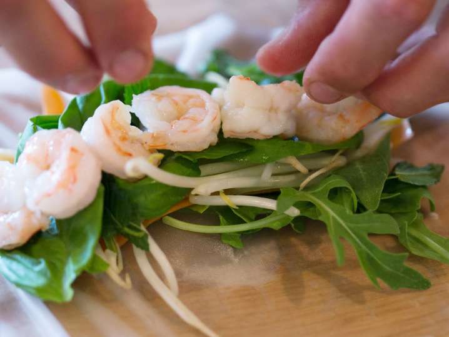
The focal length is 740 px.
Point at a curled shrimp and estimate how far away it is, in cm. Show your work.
Pixel: (177, 118)
Edges: (132, 109), (219, 127)
Apparent size = √((219 - 132)² + (127 - 109)²) = 89 px
True size ≈ 3.7 cm
Distance = focal length · true size / apparent size = 740 · 3.7 / 89 = 30.8 cm
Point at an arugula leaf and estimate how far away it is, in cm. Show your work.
Pixel: (358, 234)
Edges: (289, 188), (426, 288)
Apparent size = √((426 - 289)² + (288 - 188)²) = 170 px
True size ≈ 6.9 cm
Distance = focal length · true size / apparent size = 740 · 6.9 / 170 = 30.0 cm
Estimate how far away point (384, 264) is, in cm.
29.7
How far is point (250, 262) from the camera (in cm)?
31.9
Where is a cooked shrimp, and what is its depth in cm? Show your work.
Pixel: (59, 172)
Edges: (50, 130), (67, 217)
Apparent size = √((67 - 50)² + (217 - 130)²) = 89 px
True size ≈ 3.3 cm
Distance = focal length · true size / apparent size = 740 · 3.3 / 89 = 27.4 cm
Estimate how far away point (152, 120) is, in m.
0.306
